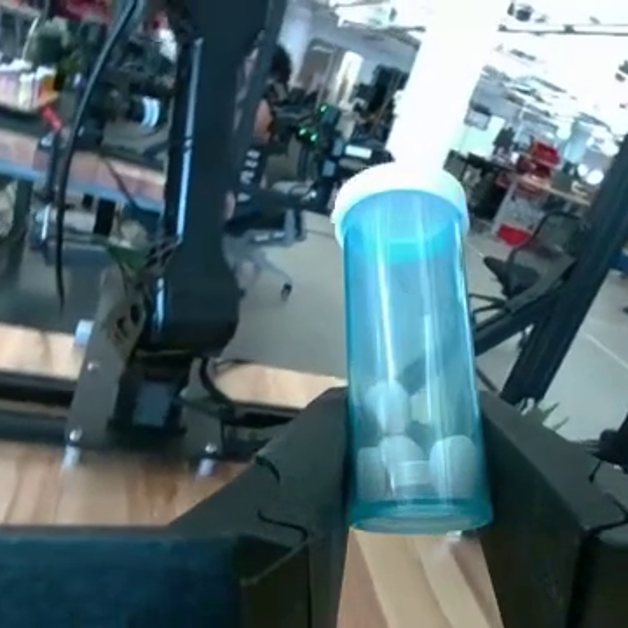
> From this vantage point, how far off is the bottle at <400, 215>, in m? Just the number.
0.108
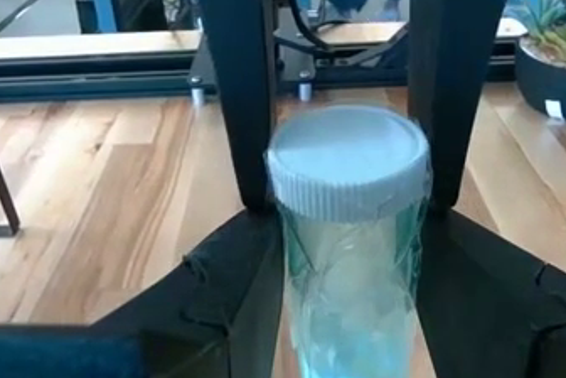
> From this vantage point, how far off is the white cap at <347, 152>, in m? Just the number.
0.094
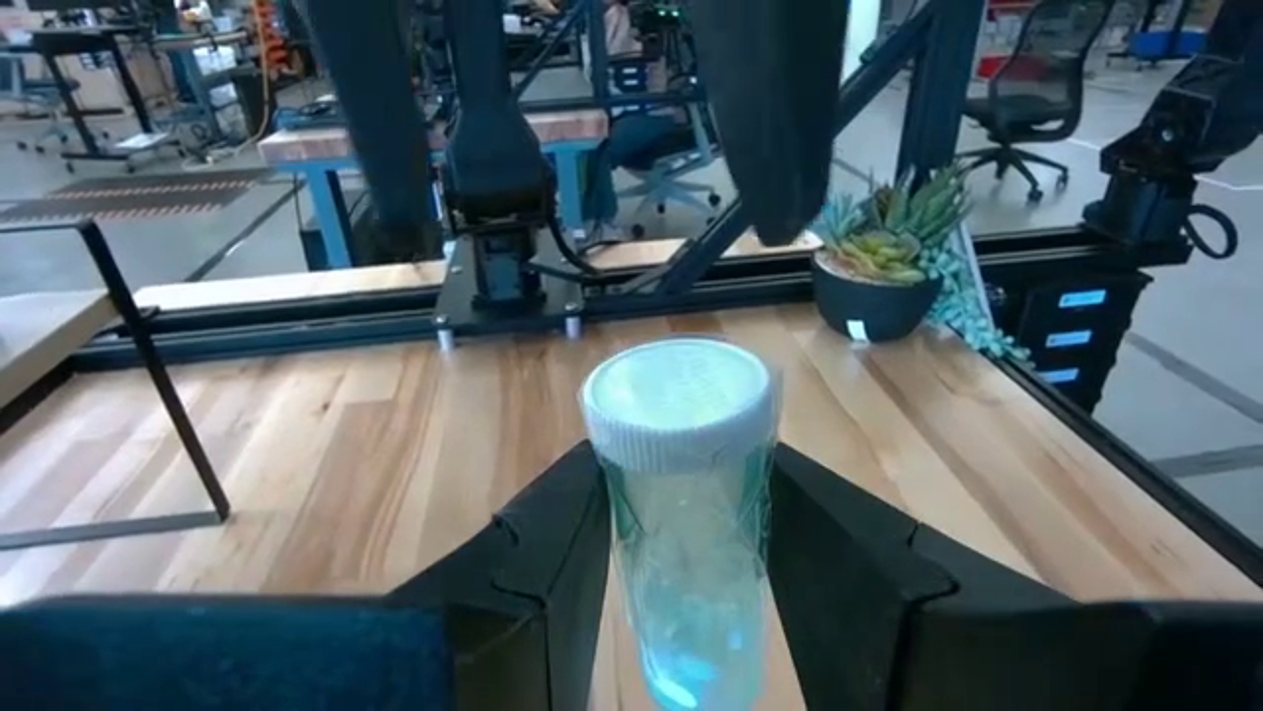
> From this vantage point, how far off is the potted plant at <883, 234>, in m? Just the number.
0.484
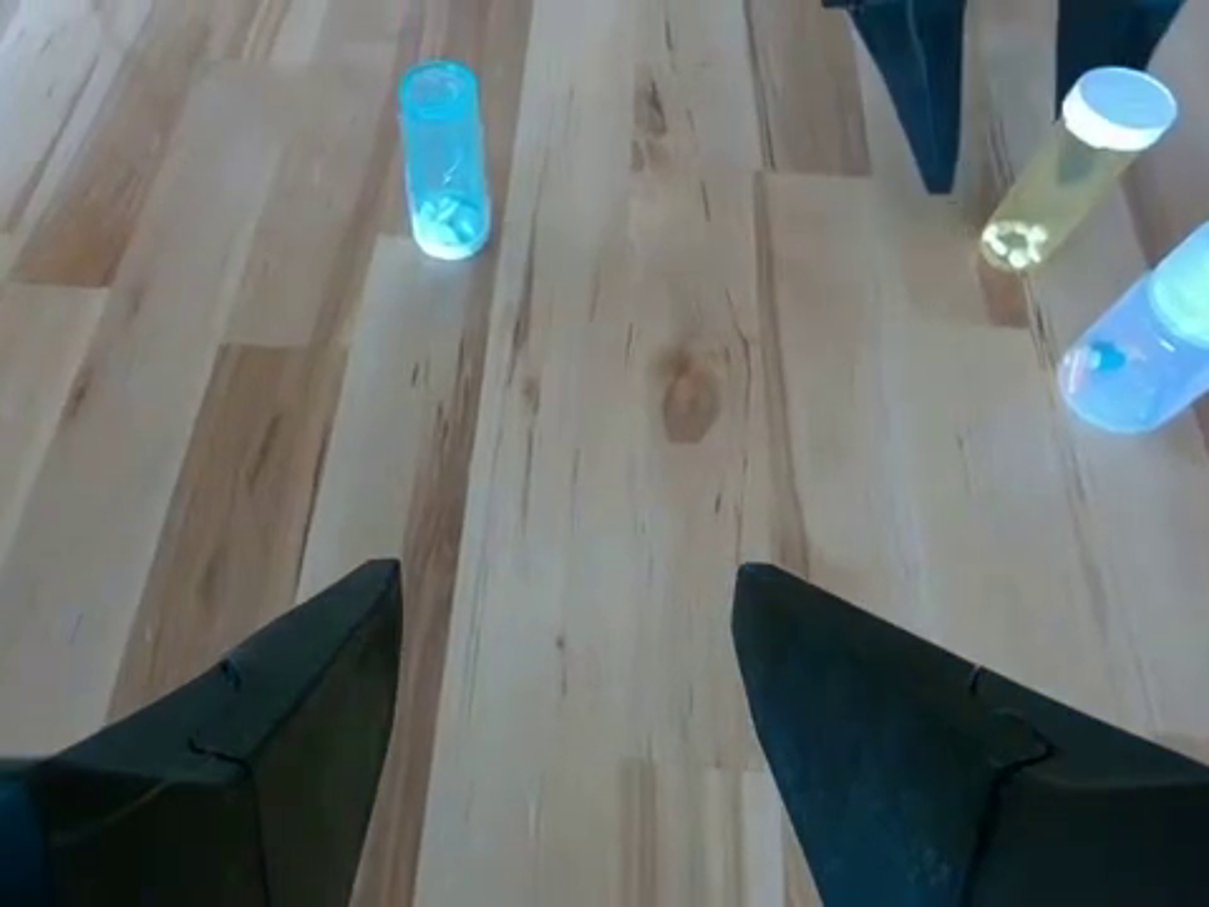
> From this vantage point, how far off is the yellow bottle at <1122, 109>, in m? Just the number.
0.222
